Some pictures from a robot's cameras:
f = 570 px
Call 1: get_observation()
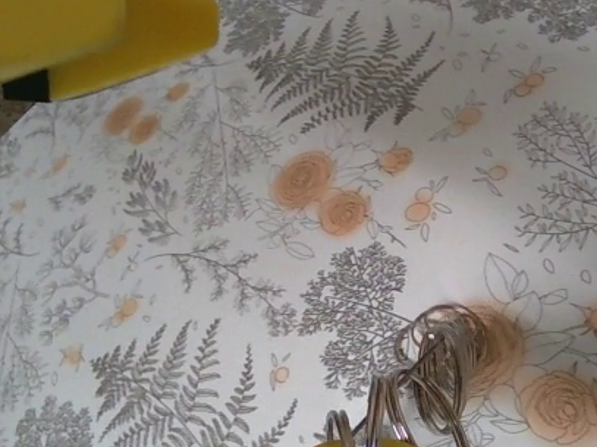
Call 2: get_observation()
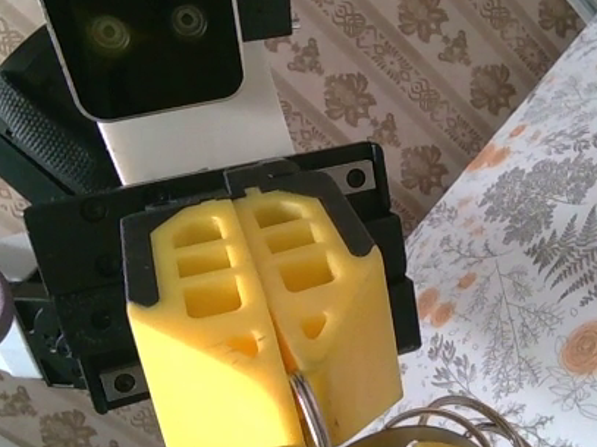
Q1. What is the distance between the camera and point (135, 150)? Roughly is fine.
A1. 16 centimetres

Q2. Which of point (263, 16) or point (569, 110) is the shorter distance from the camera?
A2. point (263, 16)

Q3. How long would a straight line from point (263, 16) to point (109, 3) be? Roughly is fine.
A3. 4 centimetres

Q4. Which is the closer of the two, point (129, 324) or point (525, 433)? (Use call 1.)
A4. point (525, 433)

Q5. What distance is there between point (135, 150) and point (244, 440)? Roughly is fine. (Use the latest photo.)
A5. 9 centimetres

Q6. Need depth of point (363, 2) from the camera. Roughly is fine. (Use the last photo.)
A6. 72 centimetres

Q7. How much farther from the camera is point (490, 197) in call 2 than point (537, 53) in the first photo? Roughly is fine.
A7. 30 centimetres

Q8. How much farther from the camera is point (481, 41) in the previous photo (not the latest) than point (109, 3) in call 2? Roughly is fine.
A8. 19 centimetres

